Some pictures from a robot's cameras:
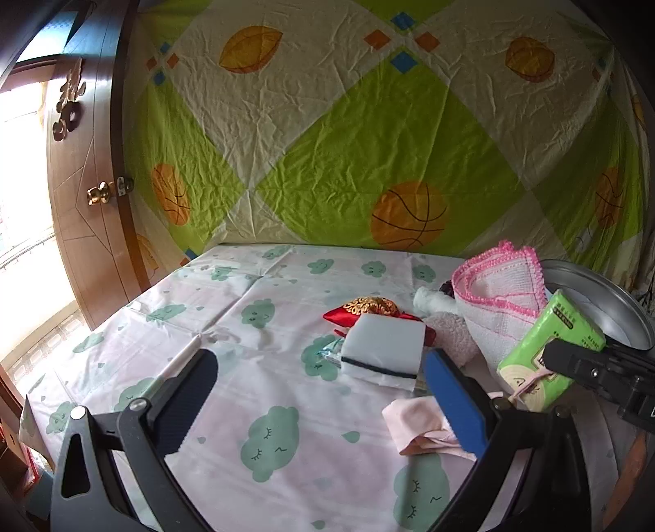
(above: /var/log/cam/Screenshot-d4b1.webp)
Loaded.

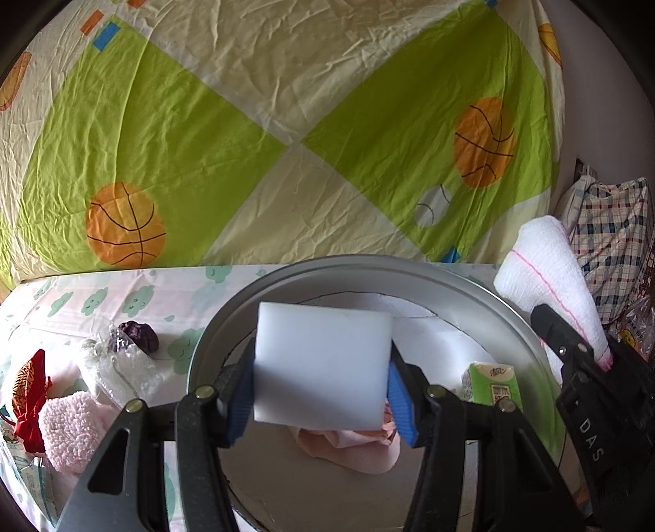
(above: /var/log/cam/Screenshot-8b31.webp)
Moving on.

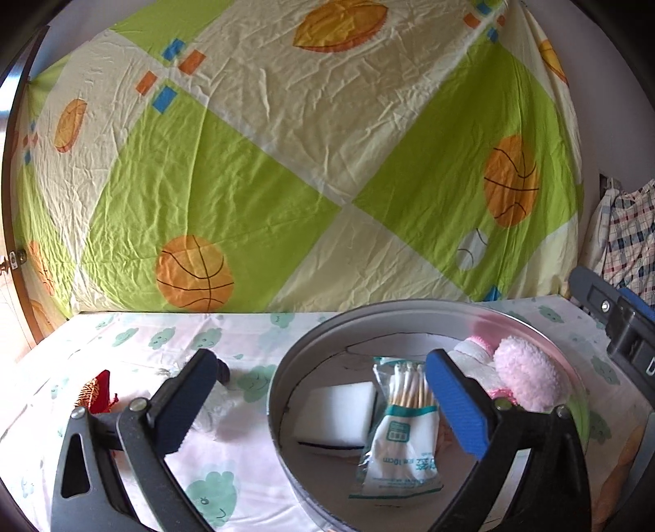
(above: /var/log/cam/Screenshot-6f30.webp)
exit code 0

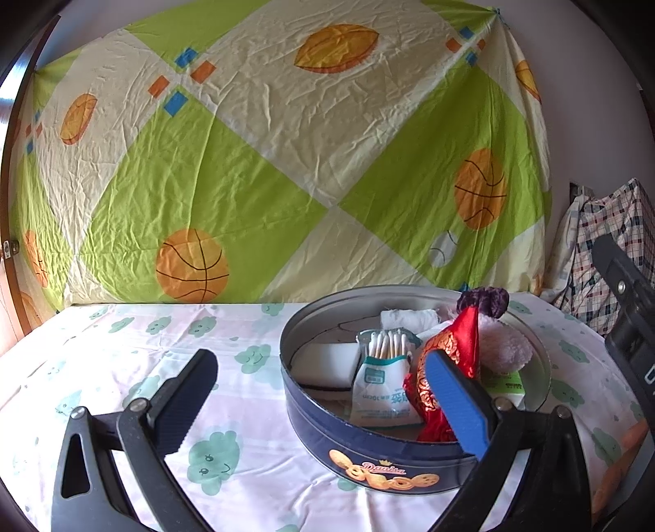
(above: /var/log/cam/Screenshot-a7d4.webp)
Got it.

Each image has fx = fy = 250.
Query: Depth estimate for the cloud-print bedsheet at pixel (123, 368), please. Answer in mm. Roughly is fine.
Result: 244 mm
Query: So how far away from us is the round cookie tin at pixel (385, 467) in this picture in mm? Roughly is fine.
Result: 111 mm
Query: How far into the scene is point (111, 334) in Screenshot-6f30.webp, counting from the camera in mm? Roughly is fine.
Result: 354 mm
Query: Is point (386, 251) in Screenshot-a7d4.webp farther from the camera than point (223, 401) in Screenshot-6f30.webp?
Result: yes
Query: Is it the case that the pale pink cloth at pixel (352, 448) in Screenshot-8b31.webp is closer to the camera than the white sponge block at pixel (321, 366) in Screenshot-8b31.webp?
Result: no
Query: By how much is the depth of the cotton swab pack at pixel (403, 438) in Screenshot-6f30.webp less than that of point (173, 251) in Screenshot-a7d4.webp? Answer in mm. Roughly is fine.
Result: 246 mm
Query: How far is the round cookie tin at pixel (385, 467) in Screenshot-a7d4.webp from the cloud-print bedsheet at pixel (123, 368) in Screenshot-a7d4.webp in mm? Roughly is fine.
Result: 331 mm
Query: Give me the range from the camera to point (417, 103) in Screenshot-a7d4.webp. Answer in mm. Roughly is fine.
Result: 319 mm
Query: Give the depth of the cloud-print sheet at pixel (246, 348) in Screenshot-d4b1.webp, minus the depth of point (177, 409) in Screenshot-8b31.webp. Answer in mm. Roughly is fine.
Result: 202 mm
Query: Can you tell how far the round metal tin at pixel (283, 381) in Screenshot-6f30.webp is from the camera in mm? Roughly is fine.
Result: 197 mm
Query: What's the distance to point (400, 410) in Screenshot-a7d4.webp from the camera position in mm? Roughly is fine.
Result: 160 mm
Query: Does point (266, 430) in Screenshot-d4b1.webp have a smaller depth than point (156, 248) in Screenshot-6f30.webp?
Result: yes
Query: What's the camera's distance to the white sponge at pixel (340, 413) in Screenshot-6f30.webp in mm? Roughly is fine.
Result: 161 mm
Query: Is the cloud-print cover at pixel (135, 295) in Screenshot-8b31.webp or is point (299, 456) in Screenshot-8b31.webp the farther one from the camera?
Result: the cloud-print cover at pixel (135, 295) in Screenshot-8b31.webp
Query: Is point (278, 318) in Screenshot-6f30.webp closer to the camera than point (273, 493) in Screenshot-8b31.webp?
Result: no
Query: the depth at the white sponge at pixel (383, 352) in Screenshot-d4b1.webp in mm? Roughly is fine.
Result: 168 mm
